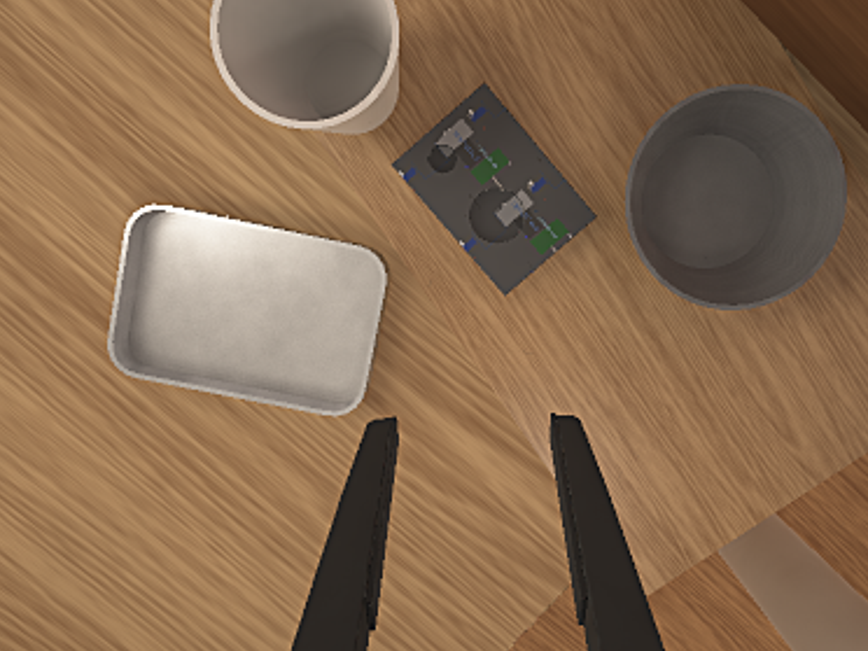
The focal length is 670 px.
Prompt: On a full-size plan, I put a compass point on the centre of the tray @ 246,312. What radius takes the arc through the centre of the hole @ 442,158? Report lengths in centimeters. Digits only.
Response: 13.6

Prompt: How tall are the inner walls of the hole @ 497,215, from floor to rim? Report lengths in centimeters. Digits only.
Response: 0.7

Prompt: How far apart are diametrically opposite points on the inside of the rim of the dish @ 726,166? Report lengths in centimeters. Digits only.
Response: 10.6

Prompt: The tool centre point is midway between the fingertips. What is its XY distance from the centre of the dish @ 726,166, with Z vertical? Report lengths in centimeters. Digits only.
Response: 14.1

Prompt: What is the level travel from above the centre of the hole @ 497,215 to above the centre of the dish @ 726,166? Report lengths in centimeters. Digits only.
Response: 11.8

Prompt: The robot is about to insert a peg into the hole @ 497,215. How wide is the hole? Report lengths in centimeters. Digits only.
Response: 3.1

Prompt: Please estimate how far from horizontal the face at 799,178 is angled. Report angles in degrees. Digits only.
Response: 68

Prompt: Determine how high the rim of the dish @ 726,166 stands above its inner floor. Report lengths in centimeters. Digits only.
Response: 4.2

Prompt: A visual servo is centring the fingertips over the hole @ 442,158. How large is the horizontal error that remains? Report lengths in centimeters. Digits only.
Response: 7.7

